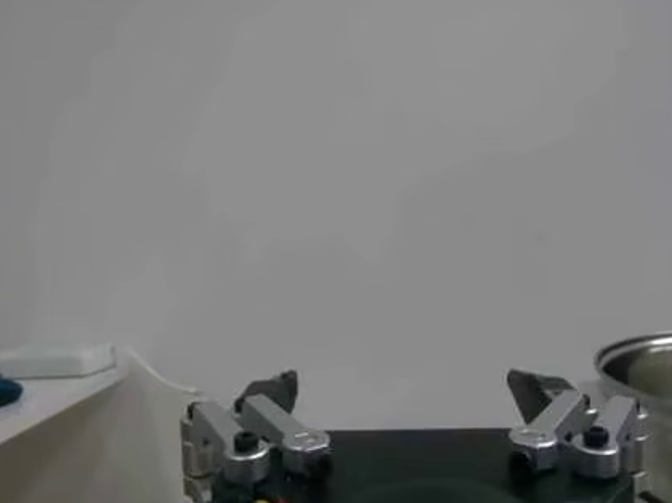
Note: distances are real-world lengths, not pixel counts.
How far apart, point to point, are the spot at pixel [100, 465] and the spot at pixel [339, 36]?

Somewhere around 63.7 cm.

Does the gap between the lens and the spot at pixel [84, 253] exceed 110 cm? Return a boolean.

false

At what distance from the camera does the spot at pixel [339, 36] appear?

Somewhere near 67.0 cm.

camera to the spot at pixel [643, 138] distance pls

Around 63.0 cm.

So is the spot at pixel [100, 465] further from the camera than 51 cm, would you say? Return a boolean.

true

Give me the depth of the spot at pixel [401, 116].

It's roughly 66.3 cm from the lens.

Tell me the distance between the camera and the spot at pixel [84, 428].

71.0 cm from the camera.

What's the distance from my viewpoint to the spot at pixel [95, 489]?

Approximately 71.1 cm.

